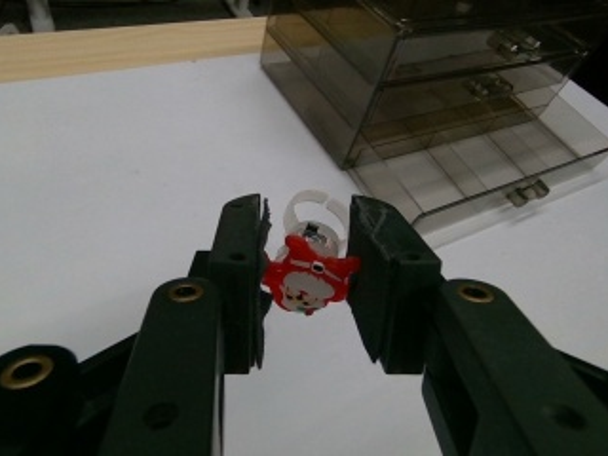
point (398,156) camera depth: 32 centimetres
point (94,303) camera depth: 20 centimetres
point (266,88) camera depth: 34 centimetres
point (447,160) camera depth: 33 centimetres
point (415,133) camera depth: 30 centimetres
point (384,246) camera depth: 9 centimetres
